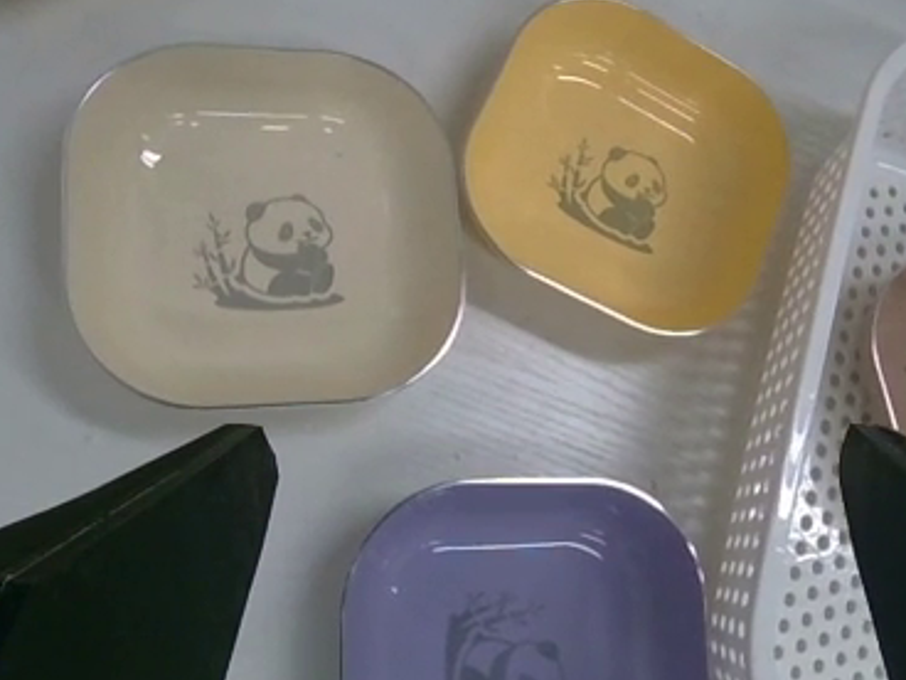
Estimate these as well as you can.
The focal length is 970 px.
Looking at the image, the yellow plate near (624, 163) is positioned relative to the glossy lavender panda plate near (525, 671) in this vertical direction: up.
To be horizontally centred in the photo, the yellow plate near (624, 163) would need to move left.
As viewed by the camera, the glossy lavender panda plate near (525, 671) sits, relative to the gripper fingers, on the left.
